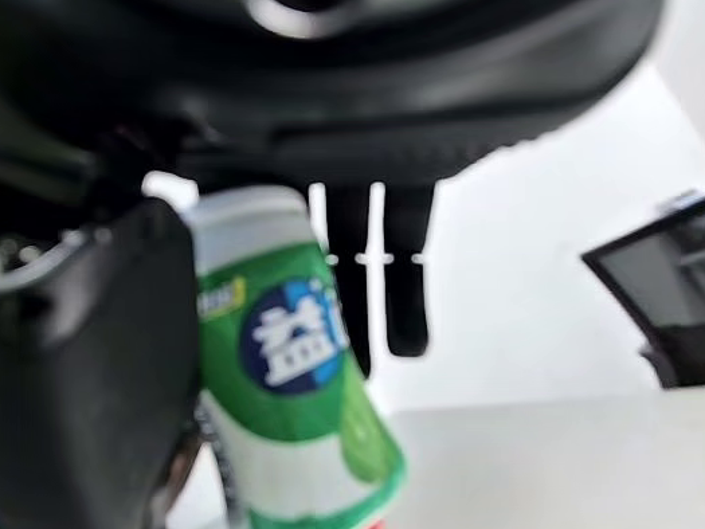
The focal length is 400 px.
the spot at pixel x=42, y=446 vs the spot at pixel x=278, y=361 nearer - The spot at pixel x=42, y=446.
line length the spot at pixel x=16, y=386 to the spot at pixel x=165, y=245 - 0.031 m.
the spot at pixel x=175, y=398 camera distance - 0.083 m.
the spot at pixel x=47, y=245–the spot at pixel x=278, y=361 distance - 0.048 m.
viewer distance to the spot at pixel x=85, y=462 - 0.069 m.
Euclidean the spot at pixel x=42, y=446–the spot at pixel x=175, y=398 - 0.023 m.
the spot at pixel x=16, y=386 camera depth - 0.060 m.
